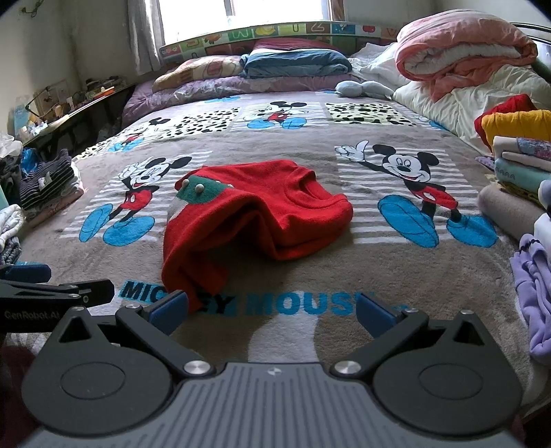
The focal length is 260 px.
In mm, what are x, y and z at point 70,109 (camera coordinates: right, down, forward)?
(-1556, -943, 1330)

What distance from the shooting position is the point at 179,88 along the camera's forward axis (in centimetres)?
126.1

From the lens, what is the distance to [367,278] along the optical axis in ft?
0.940

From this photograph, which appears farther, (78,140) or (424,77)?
(78,140)

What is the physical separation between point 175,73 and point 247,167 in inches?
50.45

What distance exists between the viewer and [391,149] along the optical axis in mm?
537

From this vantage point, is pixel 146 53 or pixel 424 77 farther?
pixel 146 53

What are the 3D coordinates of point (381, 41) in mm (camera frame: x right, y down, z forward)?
(729, -1274, 1253)

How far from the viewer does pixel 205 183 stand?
1.057ft

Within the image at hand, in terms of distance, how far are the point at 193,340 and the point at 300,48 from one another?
157.5 cm

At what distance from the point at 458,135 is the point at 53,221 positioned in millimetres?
1155

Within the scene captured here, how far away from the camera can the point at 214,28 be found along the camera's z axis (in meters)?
1.367

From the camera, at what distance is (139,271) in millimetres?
335

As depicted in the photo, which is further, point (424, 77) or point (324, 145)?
point (424, 77)

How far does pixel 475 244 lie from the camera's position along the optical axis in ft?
0.962

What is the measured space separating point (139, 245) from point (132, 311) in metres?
0.341

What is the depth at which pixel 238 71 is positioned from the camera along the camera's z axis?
3.960 ft

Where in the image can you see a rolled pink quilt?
(465, 52)
